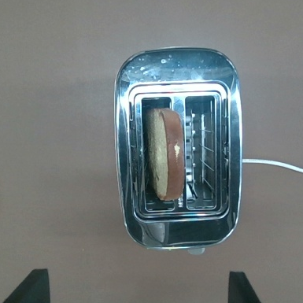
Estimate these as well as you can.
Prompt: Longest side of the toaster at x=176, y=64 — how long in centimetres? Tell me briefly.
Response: Estimated 24.6 cm.

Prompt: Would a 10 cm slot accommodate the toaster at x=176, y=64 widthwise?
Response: No.

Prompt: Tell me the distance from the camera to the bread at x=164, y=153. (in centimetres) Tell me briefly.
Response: Around 32.8 cm.

